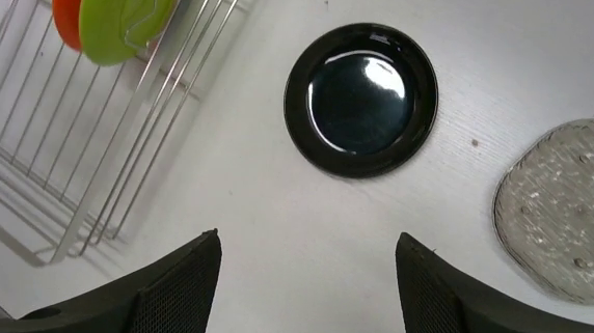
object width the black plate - 150 mm
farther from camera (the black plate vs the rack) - the rack
